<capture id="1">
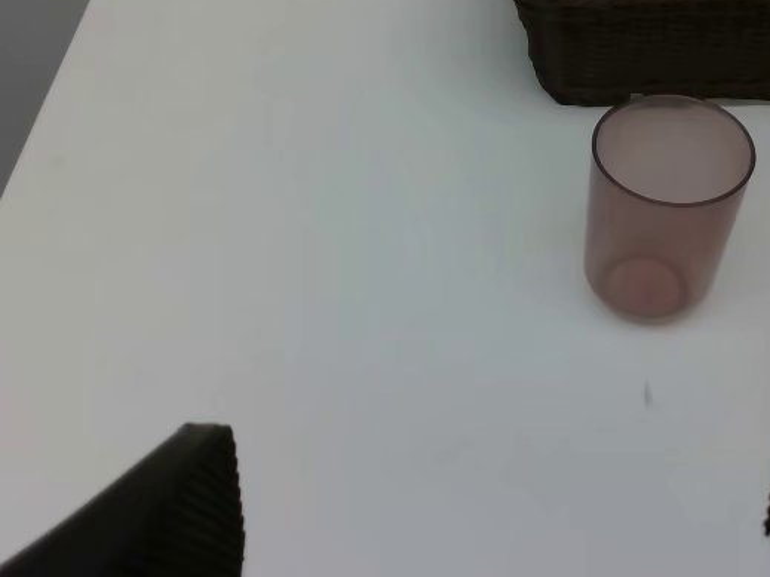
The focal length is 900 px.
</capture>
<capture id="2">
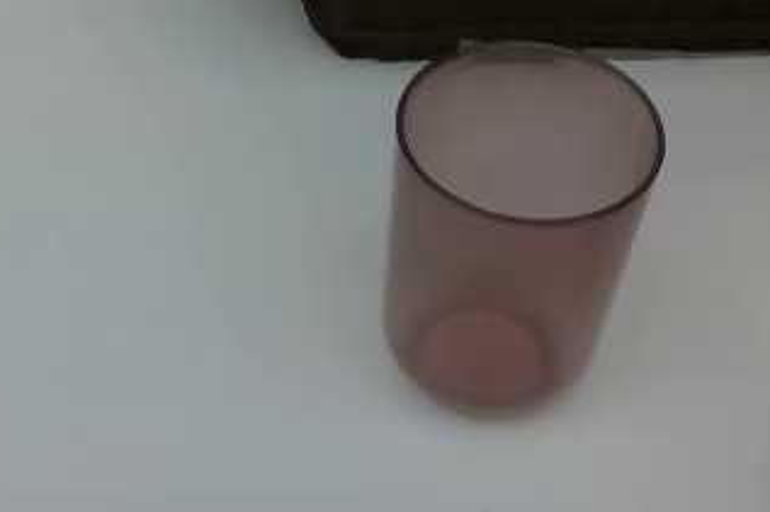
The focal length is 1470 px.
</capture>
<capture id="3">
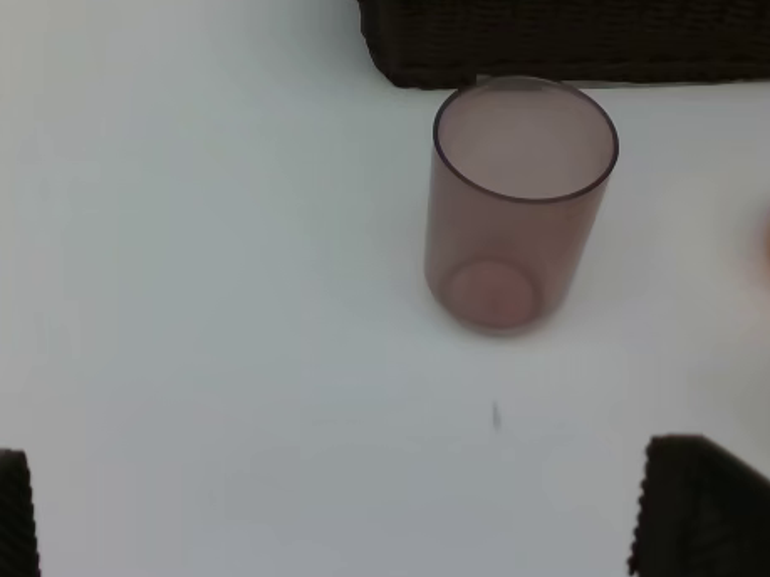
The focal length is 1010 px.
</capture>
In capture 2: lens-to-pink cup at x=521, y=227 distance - 0.363 m
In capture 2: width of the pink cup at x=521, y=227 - 0.064 m
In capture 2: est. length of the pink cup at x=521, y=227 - 0.108 m
